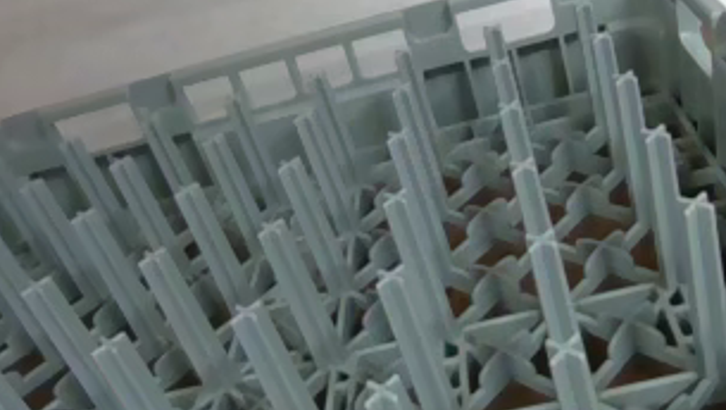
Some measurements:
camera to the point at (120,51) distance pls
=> 64.0 centimeters
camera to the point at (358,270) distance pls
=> 43.2 centimeters
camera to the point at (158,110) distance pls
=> 53.5 centimeters
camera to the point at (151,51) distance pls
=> 63.7 centimeters
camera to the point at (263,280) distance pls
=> 44.6 centimeters
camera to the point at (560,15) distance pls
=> 47.8 centimeters
